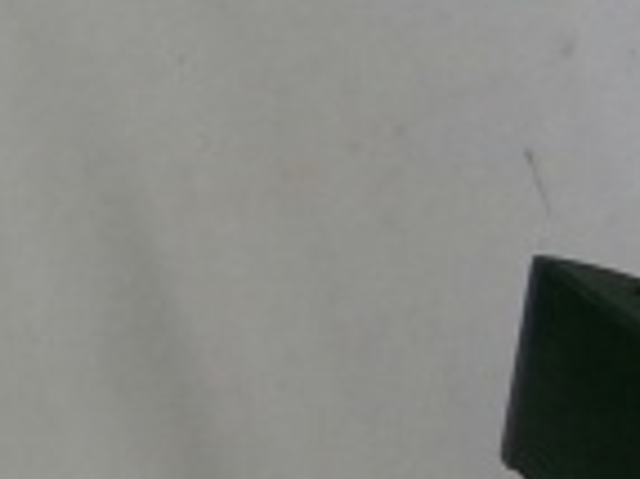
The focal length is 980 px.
Seen from the camera, point <194, 64> lies at a depth of 0.227 m.
The camera is separated from point <194, 423> by 0.218 m.
In camera coordinates, point <230, 69> has a depth of 0.229 m.
The depth of point <382, 436> is 0.227 m.
Point <230, 69> lies at a distance from point <194, 423> of about 0.082 m.
Point <333, 141> is at a depth of 0.232 m.
